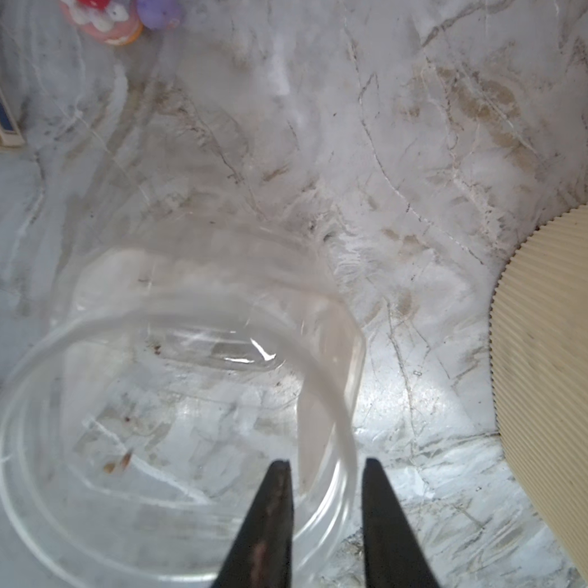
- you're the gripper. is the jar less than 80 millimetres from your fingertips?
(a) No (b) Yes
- (a) No
